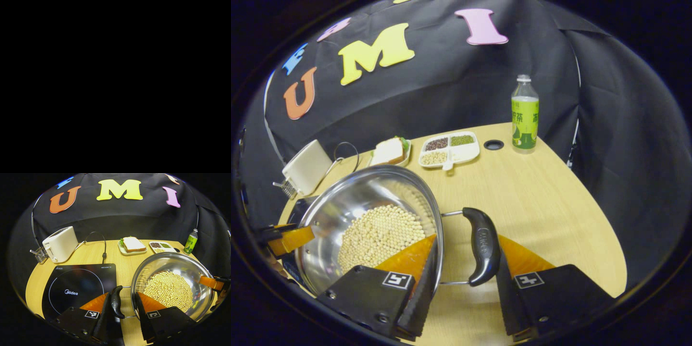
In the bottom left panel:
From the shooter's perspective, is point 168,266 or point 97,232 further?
point 97,232

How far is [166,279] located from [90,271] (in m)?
0.24

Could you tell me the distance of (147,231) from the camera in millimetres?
532

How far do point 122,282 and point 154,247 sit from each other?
28.8 centimetres

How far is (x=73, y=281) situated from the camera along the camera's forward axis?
20.6 cm

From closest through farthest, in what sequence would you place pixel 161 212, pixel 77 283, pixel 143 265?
pixel 143 265 < pixel 77 283 < pixel 161 212

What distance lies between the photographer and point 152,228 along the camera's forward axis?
50.8 centimetres

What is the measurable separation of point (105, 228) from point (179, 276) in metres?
0.55

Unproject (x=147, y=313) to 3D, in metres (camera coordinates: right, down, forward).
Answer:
(0.033, 0.067, 0.059)

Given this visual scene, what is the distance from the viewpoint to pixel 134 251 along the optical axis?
0.35 m

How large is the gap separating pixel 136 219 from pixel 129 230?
0.366 feet

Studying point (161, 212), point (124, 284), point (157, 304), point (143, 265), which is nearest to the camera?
point (157, 304)

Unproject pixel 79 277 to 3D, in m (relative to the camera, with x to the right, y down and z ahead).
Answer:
(-0.118, 0.063, 0.221)

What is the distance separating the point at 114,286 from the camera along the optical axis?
0.637 feet

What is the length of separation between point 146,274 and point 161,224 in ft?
1.77

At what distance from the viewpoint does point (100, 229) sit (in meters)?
0.53

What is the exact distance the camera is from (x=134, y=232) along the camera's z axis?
0.55m

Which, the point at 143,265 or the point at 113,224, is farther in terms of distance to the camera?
the point at 113,224

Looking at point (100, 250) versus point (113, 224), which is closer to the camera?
point (100, 250)

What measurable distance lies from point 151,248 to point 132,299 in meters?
0.37

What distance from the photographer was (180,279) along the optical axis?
179 mm

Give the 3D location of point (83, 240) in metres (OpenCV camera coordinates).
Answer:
(-0.263, -0.170, 0.562)

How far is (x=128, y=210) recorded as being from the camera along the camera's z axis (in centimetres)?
44.5
